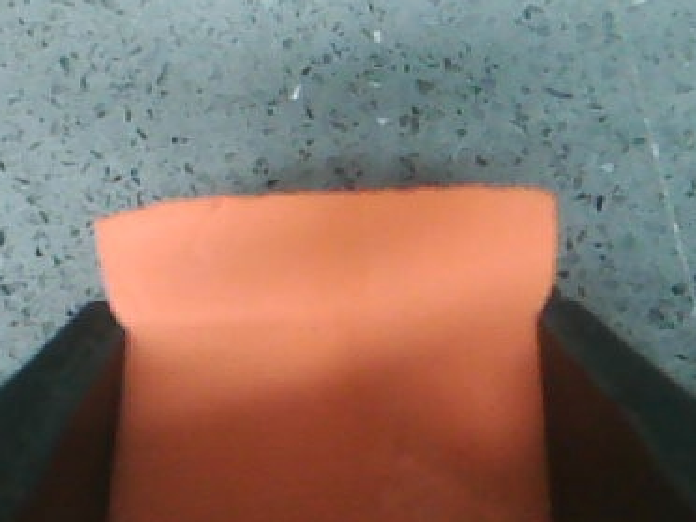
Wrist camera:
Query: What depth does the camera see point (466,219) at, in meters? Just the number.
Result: 0.11
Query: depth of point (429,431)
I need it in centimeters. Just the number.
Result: 11
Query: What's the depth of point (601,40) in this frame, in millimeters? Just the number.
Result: 185
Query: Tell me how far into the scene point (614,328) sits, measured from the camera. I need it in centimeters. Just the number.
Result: 17
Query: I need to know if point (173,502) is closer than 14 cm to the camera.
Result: yep
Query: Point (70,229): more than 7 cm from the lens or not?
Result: yep
